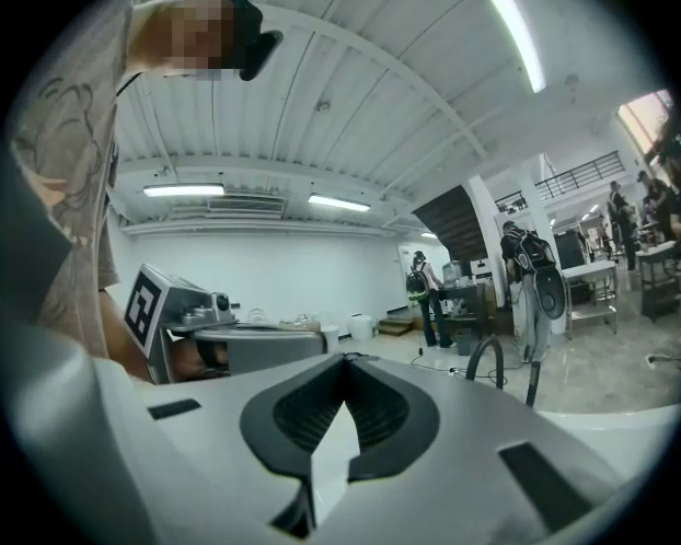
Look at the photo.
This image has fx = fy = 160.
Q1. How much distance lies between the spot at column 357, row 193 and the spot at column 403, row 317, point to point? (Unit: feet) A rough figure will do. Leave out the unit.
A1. 10

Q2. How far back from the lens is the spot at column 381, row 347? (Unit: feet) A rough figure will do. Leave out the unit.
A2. 9

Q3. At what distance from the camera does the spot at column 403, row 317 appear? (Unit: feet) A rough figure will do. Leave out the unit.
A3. 13

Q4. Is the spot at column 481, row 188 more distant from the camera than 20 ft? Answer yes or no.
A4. No.

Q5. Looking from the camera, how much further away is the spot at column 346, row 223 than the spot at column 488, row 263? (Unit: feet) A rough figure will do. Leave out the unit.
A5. 5

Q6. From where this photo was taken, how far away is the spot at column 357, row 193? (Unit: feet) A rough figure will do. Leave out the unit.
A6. 10

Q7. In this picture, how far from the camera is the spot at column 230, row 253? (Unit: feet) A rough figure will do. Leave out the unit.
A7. 10

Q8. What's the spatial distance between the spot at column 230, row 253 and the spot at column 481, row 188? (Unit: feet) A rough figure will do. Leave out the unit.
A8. 18

